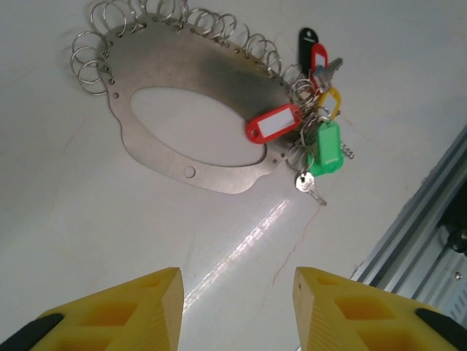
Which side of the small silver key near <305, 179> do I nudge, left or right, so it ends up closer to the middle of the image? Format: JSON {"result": "right"}
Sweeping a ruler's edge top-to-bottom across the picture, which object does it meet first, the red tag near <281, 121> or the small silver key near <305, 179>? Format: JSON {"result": "the red tag"}
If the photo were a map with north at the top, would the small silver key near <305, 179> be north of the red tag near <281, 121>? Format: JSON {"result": "no"}
